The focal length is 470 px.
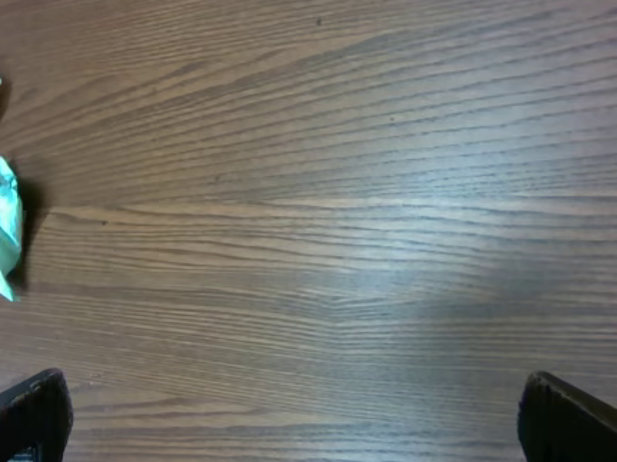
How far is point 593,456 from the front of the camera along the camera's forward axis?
75mm

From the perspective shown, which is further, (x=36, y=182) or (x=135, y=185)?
(x=36, y=182)

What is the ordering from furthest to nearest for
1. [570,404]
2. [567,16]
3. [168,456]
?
[168,456]
[567,16]
[570,404]

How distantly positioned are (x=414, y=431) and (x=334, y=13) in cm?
31.2

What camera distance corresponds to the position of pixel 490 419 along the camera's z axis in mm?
314

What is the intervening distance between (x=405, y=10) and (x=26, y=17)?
376mm

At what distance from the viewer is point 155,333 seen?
0.397 metres

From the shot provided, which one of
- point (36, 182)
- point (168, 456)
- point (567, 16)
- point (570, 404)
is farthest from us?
point (36, 182)

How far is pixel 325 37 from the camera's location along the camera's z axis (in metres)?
0.353

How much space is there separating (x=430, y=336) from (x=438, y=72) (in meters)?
0.185

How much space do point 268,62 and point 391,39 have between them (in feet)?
0.319

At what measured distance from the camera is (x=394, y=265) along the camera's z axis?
335 millimetres

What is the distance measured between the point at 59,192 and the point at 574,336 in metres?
0.440

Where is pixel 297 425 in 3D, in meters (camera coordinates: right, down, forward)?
(-0.009, 0.149, 0.356)

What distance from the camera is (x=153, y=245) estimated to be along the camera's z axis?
15.71 inches

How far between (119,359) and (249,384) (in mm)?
129

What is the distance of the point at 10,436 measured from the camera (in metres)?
0.075

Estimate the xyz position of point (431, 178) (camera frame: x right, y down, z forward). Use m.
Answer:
(0.086, -0.037, 0.328)

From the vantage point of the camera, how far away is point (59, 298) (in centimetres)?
43.1

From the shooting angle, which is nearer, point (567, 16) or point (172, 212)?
point (567, 16)

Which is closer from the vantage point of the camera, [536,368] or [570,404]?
[570,404]

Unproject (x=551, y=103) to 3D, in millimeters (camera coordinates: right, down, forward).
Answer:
(158, -83, 306)

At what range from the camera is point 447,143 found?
32.5cm
